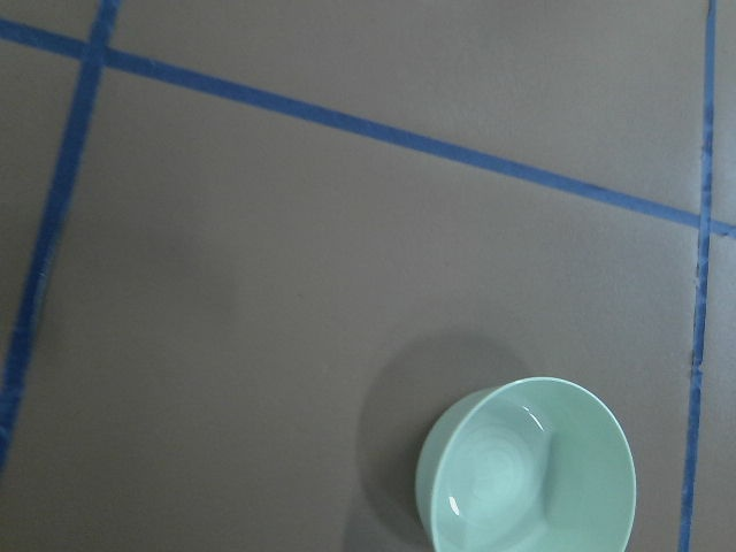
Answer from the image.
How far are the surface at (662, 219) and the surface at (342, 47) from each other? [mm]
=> Roughly 234 mm.
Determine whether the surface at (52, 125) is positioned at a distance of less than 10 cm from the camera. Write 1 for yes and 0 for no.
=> 0
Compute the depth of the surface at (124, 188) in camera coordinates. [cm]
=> Roughly 24.7 cm.
